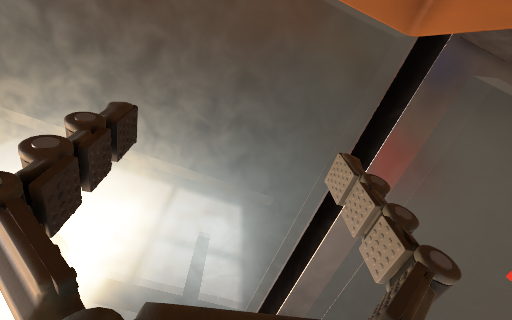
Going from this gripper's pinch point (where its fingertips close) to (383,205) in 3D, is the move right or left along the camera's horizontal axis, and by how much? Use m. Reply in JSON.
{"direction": "right", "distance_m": 0.067}

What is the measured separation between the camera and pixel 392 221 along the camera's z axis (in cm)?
10.6

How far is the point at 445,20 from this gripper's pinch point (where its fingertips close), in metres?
0.232

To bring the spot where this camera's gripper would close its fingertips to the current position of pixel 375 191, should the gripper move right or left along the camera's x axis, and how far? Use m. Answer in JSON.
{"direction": "right", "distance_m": 0.067}

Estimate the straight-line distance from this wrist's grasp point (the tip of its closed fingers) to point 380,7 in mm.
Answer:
232

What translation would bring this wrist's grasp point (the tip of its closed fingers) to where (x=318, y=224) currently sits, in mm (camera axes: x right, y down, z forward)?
(166, 169, 484)

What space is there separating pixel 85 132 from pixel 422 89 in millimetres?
529

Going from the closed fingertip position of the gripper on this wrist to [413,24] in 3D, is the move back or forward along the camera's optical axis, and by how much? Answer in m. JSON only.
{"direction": "forward", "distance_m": 0.119}

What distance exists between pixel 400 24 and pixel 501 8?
0.097 metres

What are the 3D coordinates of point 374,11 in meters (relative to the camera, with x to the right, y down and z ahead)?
(0.123, -0.154, 0.262)

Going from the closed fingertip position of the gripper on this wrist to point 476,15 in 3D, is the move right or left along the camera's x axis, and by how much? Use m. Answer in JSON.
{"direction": "right", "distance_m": 0.183}

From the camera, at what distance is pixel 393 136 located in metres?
0.494

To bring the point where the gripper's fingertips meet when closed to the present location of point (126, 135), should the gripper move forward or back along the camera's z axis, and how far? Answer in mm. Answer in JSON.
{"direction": "back", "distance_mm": 22}

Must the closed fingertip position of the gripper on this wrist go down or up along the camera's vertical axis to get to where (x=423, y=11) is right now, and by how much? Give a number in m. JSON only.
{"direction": "up", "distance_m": 0.146}

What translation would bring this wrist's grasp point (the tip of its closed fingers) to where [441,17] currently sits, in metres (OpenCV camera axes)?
(0.183, -0.126, 0.087)

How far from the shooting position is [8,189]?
0.068 metres

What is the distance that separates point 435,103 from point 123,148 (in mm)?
537

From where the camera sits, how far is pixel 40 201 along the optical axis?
75 mm

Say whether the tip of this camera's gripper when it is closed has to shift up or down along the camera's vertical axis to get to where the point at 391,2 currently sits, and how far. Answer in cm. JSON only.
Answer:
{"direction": "up", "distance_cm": 15.4}

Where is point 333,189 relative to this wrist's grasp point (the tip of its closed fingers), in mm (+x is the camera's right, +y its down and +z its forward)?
(55, 25, 2)
